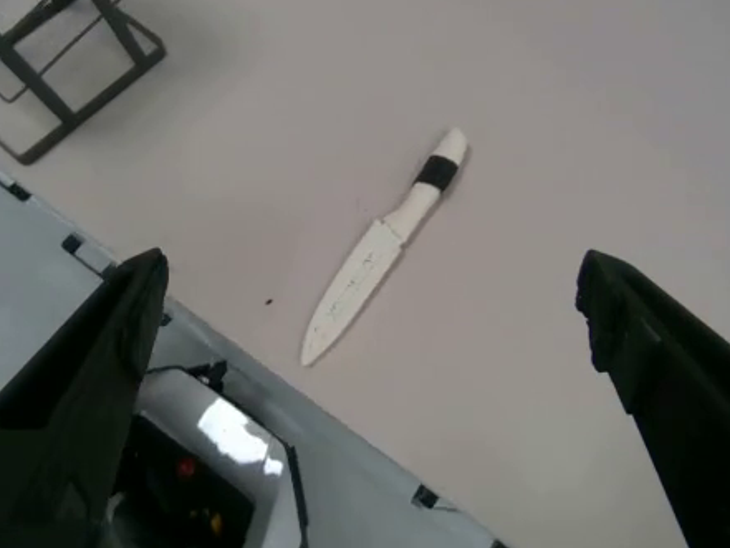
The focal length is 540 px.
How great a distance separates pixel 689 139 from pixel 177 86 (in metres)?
0.387

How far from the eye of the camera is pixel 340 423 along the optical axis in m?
0.340

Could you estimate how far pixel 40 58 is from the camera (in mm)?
437

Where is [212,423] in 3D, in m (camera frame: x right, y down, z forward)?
(-0.256, 0.250, 0.891)

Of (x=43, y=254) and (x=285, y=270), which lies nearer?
(x=285, y=270)

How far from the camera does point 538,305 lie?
0.362 m

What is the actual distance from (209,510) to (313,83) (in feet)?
2.360

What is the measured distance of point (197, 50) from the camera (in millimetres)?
437

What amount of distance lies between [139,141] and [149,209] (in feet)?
0.198

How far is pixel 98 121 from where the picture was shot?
418mm

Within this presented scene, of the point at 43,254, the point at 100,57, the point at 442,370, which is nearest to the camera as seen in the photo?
the point at 442,370

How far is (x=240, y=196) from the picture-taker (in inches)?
15.44

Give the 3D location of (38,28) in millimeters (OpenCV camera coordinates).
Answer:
(-278, -209, 448)

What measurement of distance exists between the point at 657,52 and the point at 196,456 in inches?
32.35

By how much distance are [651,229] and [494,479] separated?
20.0 centimetres

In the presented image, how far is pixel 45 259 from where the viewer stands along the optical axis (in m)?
1.219

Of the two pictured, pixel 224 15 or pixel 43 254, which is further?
pixel 43 254

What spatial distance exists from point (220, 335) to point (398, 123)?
20.2cm

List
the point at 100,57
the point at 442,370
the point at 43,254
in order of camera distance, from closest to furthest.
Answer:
1. the point at 442,370
2. the point at 100,57
3. the point at 43,254

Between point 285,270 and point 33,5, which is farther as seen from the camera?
point 33,5

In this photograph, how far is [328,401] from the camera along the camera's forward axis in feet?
1.126

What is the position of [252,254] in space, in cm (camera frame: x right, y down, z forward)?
(-7.9, -1.4, 37.7)

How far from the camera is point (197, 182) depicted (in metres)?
0.397
